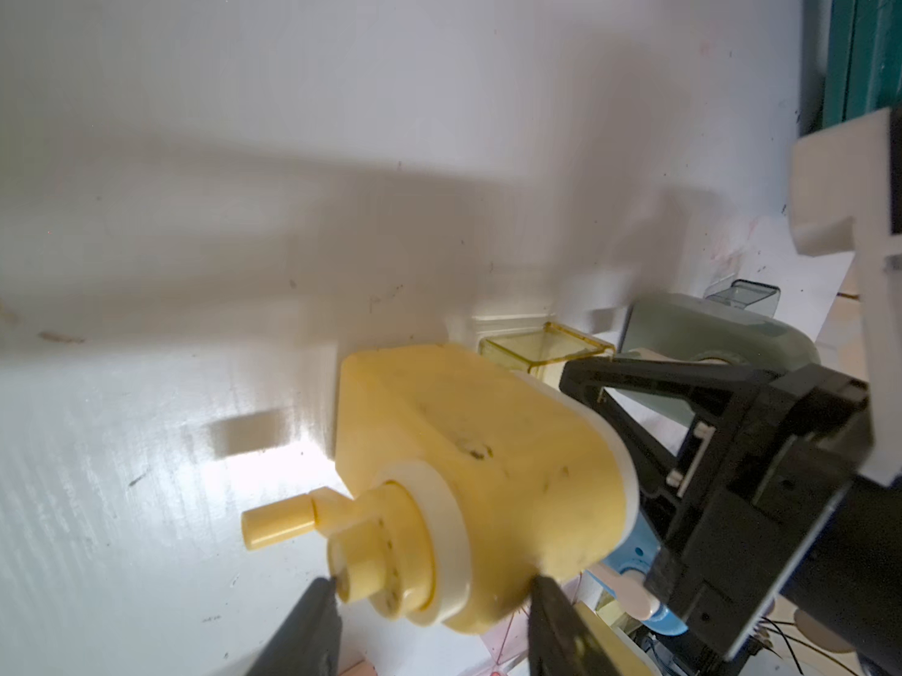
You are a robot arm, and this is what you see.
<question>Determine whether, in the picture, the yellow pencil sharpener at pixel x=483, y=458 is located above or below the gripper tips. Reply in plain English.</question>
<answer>In the picture, the yellow pencil sharpener at pixel x=483, y=458 is above the gripper tips.</answer>
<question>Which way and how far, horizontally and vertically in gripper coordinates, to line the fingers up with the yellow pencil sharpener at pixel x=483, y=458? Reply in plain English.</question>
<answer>The alignment correction needed for the yellow pencil sharpener at pixel x=483, y=458 in the end effector's frame is 12 millimetres to the right and 26 millimetres up.</answer>
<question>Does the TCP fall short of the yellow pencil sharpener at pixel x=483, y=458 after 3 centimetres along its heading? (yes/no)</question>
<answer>No.</answer>
